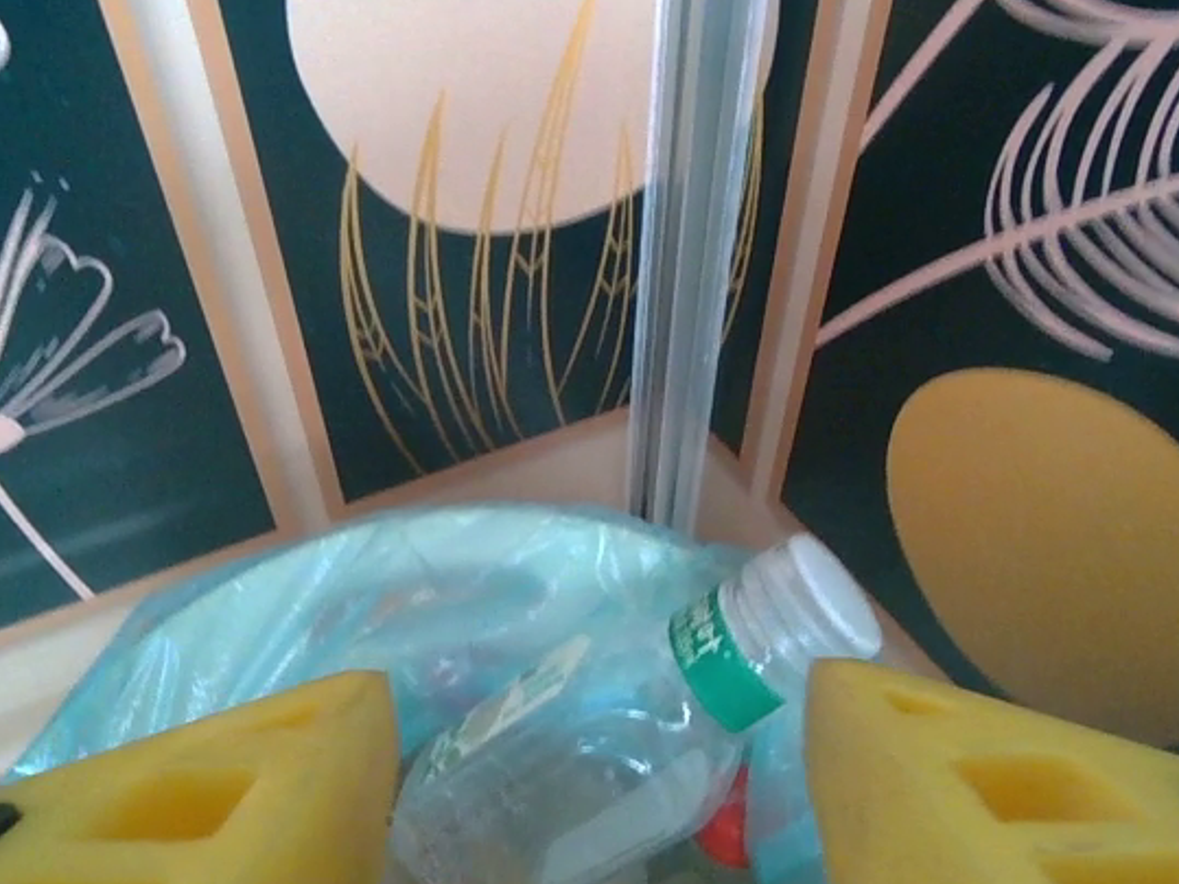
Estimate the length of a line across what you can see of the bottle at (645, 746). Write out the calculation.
Physical size ≈ 6.6 cm
Edge pixels: (570, 642), (702, 824)
Size in the image = √((702 − 570)² + (824 − 642)²) = 225 px
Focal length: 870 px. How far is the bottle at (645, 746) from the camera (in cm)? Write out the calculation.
Distance = focal length × physical size ÷ size in the image = 870 × 6.6 ÷ 225 = 25.5 cm
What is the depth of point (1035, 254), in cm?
33.9
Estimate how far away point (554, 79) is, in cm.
43.8
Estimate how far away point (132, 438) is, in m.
0.444
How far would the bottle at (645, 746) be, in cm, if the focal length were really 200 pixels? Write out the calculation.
Distance = focal length × physical size ÷ size in the image = 200 × 6.6 ÷ 225 = 5.9 cm
